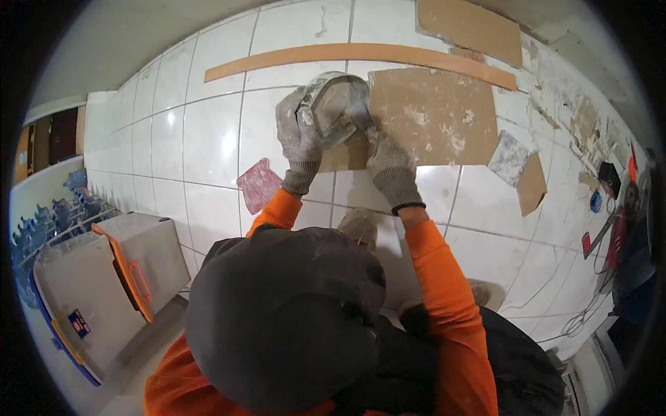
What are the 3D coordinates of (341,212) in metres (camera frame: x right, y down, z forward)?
(0.010, -0.010, 0.547)

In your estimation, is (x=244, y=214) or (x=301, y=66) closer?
(x=301, y=66)

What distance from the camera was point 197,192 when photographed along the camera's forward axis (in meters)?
0.65

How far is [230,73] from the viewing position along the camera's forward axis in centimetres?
48.1

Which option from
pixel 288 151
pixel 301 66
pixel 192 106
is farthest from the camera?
pixel 192 106

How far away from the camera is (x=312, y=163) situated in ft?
1.21

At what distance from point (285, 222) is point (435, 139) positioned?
0.37 m

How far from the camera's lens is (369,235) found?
503 millimetres

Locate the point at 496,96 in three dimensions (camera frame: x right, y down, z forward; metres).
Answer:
(0.386, -0.292, 0.350)

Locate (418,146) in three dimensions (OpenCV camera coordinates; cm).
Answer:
(18.3, -15.7, 44.2)

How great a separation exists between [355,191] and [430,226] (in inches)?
8.77

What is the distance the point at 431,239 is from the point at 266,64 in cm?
59.5

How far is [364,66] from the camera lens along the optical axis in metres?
0.41

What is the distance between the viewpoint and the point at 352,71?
0.42 meters

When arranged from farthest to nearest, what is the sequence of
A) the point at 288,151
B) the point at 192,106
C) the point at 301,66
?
the point at 192,106 > the point at 301,66 > the point at 288,151

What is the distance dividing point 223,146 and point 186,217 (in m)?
0.37

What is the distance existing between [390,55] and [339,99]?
0.18 m

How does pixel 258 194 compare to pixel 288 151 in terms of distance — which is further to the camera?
pixel 258 194

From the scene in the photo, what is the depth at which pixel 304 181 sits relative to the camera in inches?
15.14

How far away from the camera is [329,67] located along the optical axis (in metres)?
0.43

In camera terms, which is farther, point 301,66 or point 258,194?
point 258,194

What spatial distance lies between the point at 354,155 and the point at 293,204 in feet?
0.63

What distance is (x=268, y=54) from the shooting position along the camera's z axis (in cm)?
44.5
